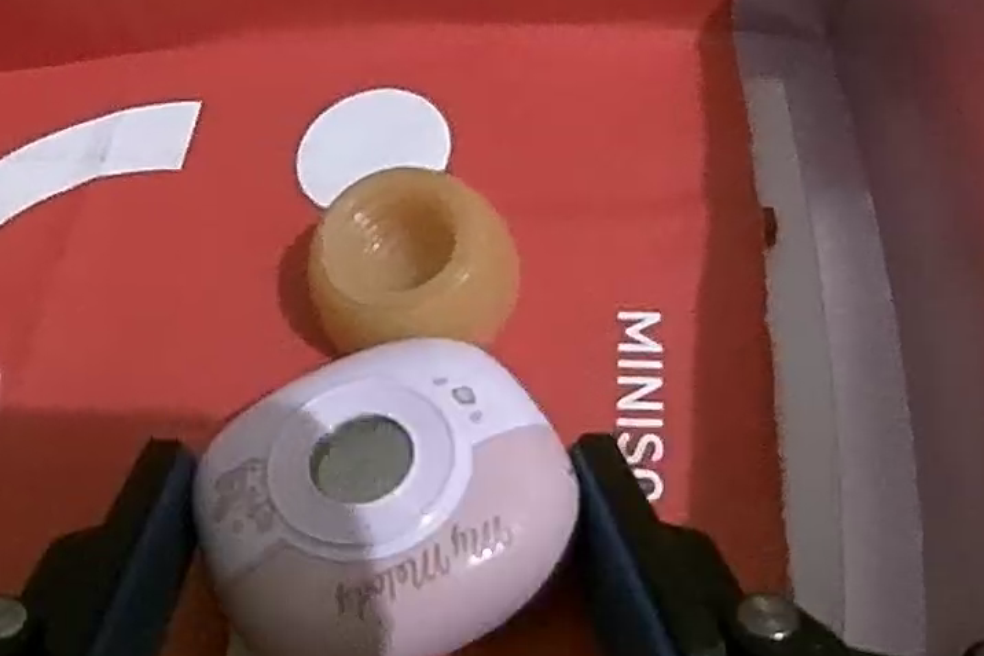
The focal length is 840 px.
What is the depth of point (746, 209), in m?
0.147
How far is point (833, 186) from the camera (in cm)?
14.7
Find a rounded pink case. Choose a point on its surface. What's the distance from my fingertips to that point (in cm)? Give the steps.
Where the fingertips would meet: pixel (382, 474), depth: about 12.9 cm
Rounded pink case: pixel (389, 528), depth: about 9.8 cm
Ahead = object depth - fingertip depth = 9.8 - 12.9 = -3.1 cm
Right of the fingertips: about 0.1 cm
Down from the fingertips: about -0.2 cm
Distance = sqrt(ahead^2 + right^2 + down^2) = sqrt((-3.1)^2 + 0.1^2 + (-0.2)^2) = 3.1 cm
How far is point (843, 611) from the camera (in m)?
0.103
